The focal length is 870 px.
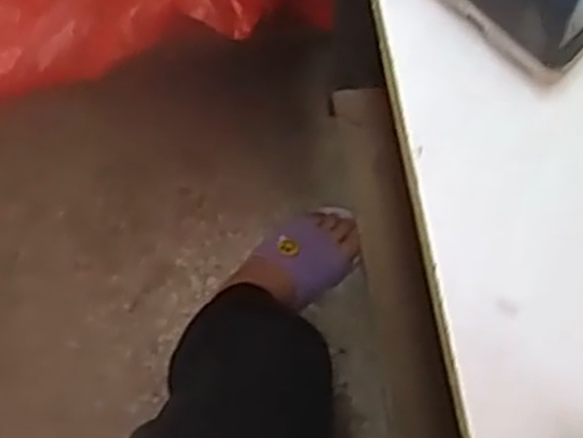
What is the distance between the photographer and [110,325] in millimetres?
1060

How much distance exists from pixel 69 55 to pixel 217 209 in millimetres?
642

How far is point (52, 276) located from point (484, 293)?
2.737 ft

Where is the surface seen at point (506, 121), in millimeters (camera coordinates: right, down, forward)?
(81, -37, 321)

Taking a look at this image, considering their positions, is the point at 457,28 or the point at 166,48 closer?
the point at 457,28

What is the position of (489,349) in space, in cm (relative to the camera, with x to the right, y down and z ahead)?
(7.0, 4.5, 31.0)

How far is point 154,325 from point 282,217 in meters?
0.196

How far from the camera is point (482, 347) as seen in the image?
12.23 inches

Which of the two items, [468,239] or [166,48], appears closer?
[468,239]

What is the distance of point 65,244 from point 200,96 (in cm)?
23.9

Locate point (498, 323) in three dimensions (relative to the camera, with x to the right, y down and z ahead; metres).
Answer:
(0.074, 0.036, 0.312)

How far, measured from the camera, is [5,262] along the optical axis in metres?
1.072

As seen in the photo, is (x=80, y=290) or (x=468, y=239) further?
(x=80, y=290)

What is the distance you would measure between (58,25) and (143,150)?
658mm

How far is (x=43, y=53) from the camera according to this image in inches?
15.98

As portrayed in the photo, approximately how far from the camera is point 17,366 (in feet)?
3.485

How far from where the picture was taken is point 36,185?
1069 millimetres

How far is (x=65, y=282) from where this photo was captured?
3.509ft

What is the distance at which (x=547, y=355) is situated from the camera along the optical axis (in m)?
0.310

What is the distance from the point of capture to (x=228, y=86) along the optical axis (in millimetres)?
1032

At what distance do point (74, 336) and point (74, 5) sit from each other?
70.4 cm
